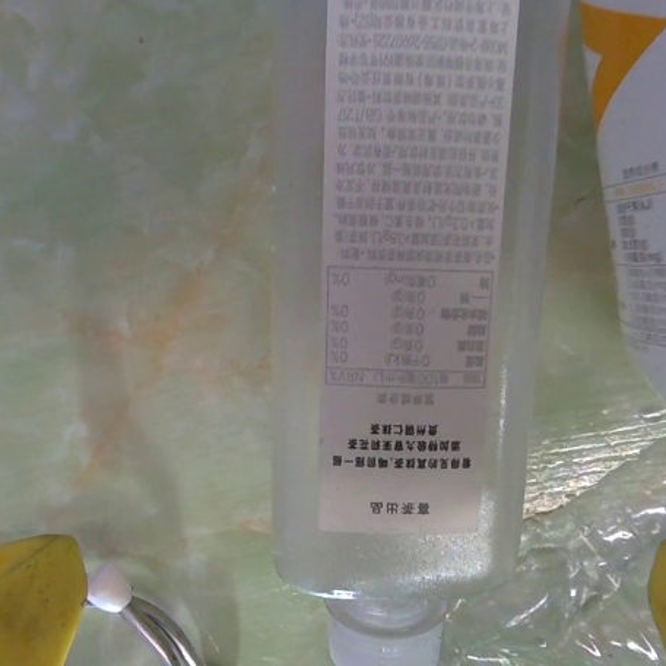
<question>What translation of the gripper, in its own frame, lands the fingertips on the white-labelled bottle seen at x=415, y=132 in cm? Number only. Positive means right and up and forward.</question>
<answer>(0.8, 5.7, 3.9)</answer>
<question>Where along the depth axis is the white label seen at x=419, y=69, counting from the camera in cm? Number only.</question>
<answer>9.9</answer>
<question>Which way should you move, and how far in each direction, so you point directly at the white label seen at x=419, y=69 in cm? Number only. Positive means right and up.</question>
<answer>(0.9, 6.7)</answer>
